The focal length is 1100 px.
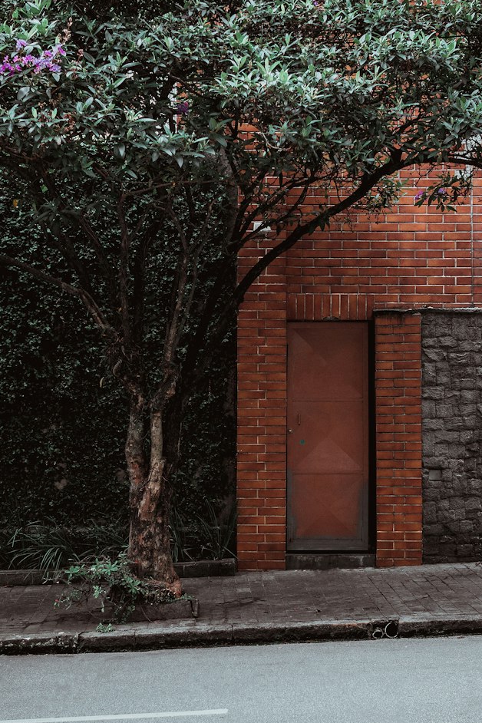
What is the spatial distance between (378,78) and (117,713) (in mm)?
5229

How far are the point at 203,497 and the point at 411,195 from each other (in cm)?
408

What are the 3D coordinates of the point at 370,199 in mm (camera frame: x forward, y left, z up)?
(11061, -1300, 1630)

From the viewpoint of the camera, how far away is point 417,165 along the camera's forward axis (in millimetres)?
11437

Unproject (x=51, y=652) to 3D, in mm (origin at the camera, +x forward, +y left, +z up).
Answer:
(8796, 1525, -2341)

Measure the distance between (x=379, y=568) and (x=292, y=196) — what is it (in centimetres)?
427

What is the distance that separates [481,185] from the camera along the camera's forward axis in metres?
12.4

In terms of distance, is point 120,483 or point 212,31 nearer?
point 212,31

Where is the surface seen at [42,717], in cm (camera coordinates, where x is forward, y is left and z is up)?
(640, 116, -209)

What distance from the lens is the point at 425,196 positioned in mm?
9728

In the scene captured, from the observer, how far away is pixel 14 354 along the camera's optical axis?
39.6ft

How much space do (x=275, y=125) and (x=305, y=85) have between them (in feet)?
1.21

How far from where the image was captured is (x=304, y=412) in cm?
1225

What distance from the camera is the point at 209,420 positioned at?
1215 cm

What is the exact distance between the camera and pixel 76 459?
12.1 m

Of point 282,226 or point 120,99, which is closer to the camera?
point 120,99

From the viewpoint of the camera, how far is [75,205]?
873 centimetres

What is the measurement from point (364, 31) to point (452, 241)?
3296 millimetres

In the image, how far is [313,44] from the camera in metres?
9.34

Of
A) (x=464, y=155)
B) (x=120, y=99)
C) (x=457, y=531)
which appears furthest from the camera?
(x=457, y=531)

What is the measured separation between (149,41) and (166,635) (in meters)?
4.75

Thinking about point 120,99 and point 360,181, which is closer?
point 120,99

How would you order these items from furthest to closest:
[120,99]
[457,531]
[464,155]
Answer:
[457,531] → [464,155] → [120,99]
